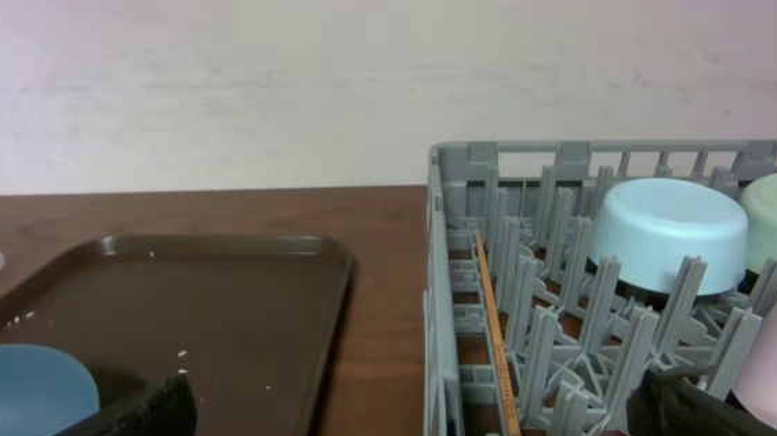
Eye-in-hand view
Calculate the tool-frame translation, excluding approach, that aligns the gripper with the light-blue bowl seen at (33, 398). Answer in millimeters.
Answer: 235 millimeters to the left, then 131 millimeters down.
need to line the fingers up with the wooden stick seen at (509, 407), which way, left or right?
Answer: Right.
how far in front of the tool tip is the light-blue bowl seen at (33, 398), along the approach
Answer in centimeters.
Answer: Around 14.1 centimeters.
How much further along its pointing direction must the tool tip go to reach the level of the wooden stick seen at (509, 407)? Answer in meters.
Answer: Around 0.135 meters.
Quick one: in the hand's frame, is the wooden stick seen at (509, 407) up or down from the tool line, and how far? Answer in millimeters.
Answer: 130 millimeters down.
